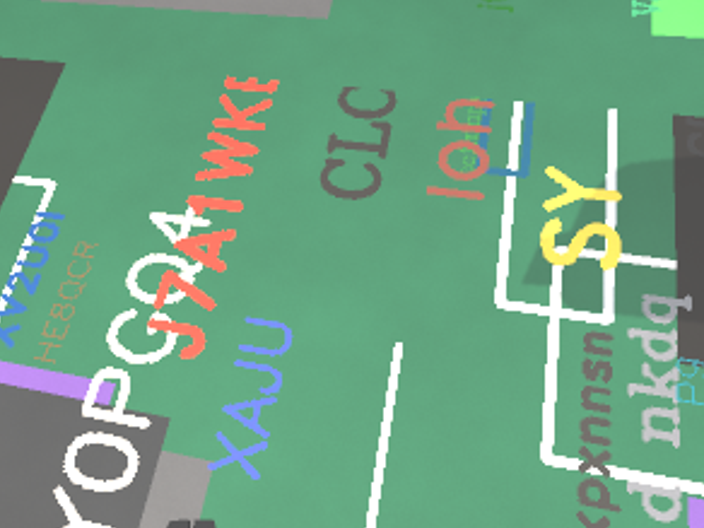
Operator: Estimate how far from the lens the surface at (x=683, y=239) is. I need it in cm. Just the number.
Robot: 24.6
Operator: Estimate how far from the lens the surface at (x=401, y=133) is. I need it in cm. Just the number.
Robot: 26.9
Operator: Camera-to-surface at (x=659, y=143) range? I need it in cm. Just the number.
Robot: 26.1
